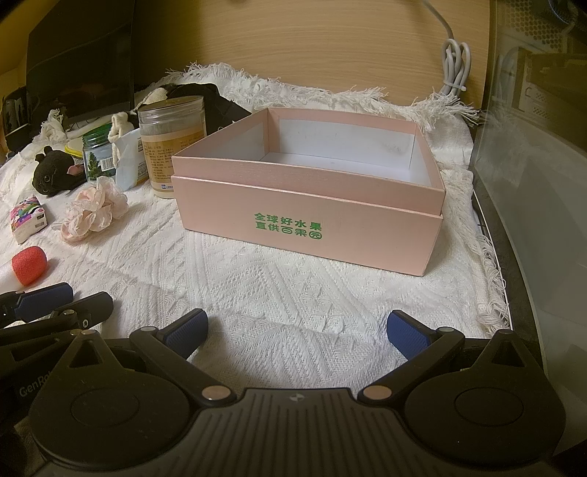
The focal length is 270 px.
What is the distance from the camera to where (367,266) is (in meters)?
0.20

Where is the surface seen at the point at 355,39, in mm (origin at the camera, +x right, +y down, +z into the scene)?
(87, -318, 316)

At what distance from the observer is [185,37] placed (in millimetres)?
390

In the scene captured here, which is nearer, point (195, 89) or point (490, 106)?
point (490, 106)

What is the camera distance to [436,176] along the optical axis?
0.17 meters

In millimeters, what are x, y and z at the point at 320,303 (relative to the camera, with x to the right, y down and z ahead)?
(14, 32, 170)

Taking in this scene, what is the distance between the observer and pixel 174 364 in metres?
0.07

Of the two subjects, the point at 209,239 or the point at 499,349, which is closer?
the point at 499,349

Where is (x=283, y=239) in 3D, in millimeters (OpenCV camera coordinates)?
(-10, -9, 203)

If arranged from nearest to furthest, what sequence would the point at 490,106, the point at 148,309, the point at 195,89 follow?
1. the point at 148,309
2. the point at 490,106
3. the point at 195,89

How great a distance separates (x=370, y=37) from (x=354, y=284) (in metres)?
0.37

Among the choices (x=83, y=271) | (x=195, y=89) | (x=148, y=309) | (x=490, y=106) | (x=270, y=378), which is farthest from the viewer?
(x=195, y=89)

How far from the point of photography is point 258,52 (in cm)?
37.4

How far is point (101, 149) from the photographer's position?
0.28 meters

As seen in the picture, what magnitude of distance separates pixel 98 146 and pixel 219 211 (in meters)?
0.24

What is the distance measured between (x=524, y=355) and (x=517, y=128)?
0.23m

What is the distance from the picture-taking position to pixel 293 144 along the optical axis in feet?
1.16

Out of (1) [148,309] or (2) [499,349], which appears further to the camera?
(1) [148,309]

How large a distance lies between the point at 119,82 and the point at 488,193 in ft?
1.89

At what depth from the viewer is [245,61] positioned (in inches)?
15.31

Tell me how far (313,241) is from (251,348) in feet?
0.29

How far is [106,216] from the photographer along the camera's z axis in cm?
22.3

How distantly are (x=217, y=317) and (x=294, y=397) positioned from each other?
0.373ft
